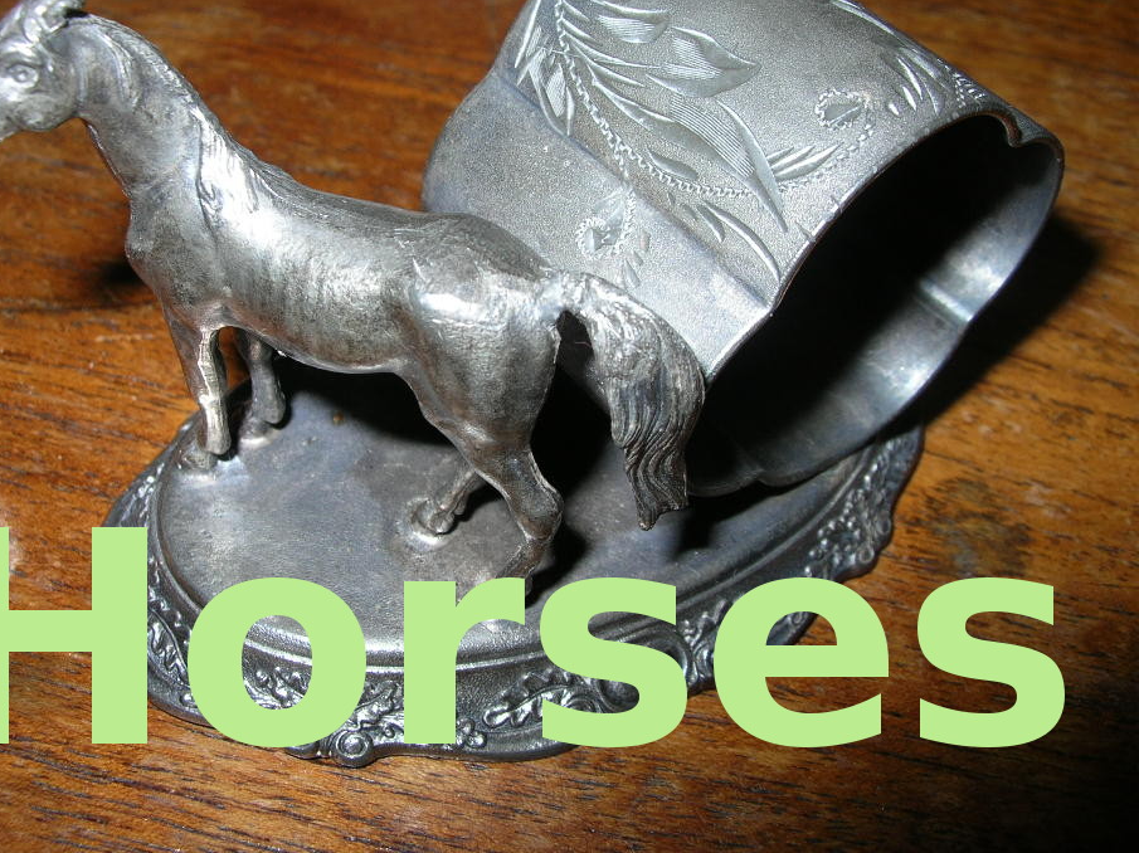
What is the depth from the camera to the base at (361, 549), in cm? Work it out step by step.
Opposite edges: (111, 519), (878, 559)
Physical size parallel to the image plane ≈ 8.3 cm
Size in pixels = √((878 − 111)² + (559 − 519)²) = 768 px
Focal length ≈ 1340 px
Distance = focal length × physical size / size in pixels = 1340 × 8.3 / 768 = 14.5 cm
